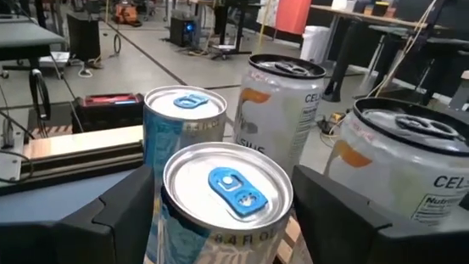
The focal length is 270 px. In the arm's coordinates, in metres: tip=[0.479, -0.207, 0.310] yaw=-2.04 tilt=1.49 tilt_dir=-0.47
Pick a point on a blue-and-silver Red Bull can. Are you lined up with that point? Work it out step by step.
Blue-and-silver Red Bull can: at (226, 188)
Spot straight below the gripper: (227, 177)
Offset right in the image ≈ -0.001 m
Offset up in the image ≈ -0.007 m
Image right, in the arm's axes = (cos(yaw), sin(yaw)) = (cos(-2.04), sin(-2.04)) = (-0.452, -0.892)
Image up, in the arm's axes = (-sin(yaw), cos(yaw)) = (0.892, -0.452)
Move = offset right · image right + offset up · image up = -0.001 · (-0.452, -0.892) + (-0.007) · (0.892, -0.452) = (-0.006, 0.004) m
Goal = tip + move = (0.479, -0.207) + (-0.006, 0.004) = (0.473, -0.203) m
Length of the move = √((-0.006)² + 0.004²) = 0.007 m
Lined up (within 0.02 m)? 0.007 < 0.02, so yes
